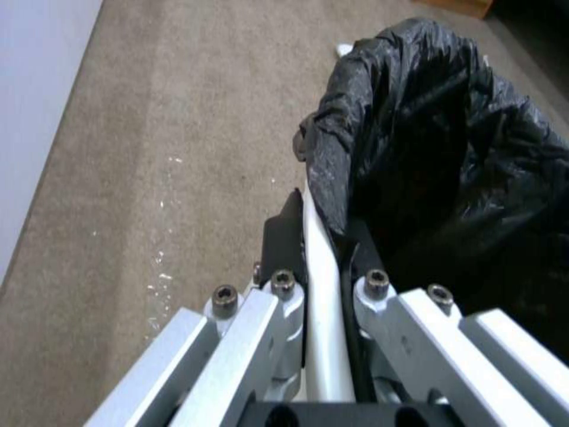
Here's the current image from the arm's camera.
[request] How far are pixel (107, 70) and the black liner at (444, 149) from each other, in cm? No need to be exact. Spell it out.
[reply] Sixty-nine centimetres
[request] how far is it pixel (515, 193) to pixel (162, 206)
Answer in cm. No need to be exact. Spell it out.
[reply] Forty-eight centimetres
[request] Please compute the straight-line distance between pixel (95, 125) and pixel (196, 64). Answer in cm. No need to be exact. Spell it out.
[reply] Twenty-six centimetres
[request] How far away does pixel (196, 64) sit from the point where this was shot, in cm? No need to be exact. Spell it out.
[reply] Seventy centimetres
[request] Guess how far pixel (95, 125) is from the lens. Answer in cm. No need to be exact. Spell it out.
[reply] Fifty-five centimetres
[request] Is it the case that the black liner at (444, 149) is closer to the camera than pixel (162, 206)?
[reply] Yes
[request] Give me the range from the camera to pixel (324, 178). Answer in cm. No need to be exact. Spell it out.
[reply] Twelve centimetres
